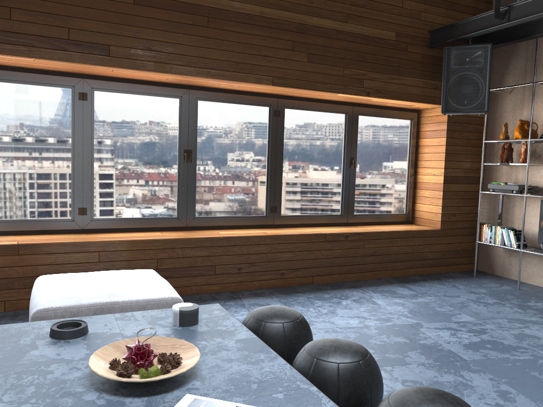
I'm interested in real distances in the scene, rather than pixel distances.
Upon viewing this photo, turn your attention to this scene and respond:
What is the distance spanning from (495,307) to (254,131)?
2.85 metres

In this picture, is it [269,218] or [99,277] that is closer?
[99,277]

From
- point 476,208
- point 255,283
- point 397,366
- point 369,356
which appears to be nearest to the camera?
point 369,356

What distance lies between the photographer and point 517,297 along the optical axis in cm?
462

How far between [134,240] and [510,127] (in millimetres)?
4328

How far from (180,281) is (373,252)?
214 cm

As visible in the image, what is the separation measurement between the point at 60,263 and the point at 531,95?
5.06 metres

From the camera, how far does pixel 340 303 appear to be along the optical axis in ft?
13.8

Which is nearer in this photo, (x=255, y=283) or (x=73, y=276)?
(x=73, y=276)

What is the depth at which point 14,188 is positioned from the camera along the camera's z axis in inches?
158

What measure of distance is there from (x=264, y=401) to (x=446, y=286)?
389 centimetres

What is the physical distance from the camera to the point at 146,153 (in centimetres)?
447

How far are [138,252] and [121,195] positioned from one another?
660mm

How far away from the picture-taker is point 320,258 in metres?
4.84

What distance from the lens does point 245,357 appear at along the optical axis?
189 cm

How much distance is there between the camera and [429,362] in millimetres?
2964

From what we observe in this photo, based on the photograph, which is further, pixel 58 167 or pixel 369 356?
pixel 58 167

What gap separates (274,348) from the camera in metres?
2.27

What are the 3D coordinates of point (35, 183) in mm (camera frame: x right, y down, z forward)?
(-2050, -164, 4090)

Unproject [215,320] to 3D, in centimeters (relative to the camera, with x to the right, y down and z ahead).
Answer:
(-28, 59, 232)

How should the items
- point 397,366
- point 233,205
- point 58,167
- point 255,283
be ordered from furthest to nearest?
point 233,205 > point 255,283 > point 58,167 > point 397,366

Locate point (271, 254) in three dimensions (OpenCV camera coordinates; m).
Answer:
(0.00, 0.50, 4.60)

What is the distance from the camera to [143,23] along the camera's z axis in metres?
3.91
